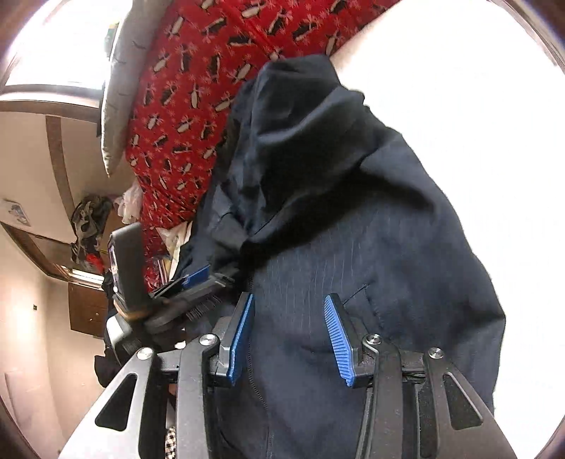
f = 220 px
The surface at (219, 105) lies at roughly 400 millimetres from the camera.
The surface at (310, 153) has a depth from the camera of 164 millimetres.
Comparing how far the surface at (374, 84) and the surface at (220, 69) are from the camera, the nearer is the surface at (374, 84).
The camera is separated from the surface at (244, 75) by 344 millimetres.
